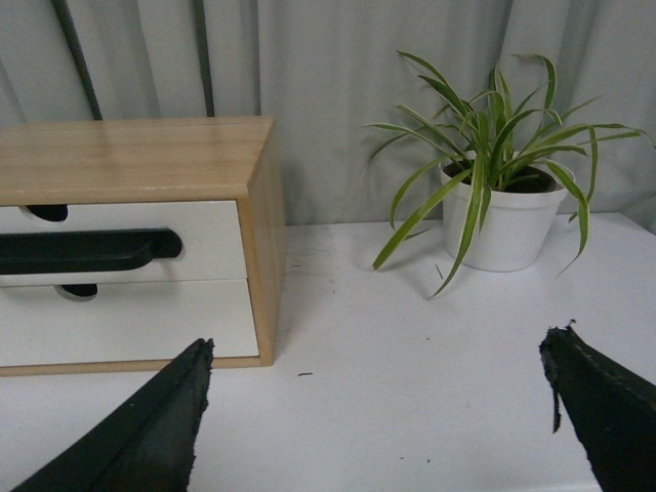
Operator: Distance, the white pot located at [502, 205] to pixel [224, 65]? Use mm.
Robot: Approximately 411 millimeters.
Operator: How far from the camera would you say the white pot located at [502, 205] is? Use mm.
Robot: 515 millimeters from the camera.
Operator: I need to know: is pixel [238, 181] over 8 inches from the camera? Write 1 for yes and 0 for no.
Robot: 1
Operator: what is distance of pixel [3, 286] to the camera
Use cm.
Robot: Looks like 36.5 centimeters.
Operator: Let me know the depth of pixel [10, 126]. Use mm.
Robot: Pixel [10, 126] sits about 541 millimeters away.
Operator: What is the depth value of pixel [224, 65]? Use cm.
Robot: Somewhere near 54.9 centimeters.
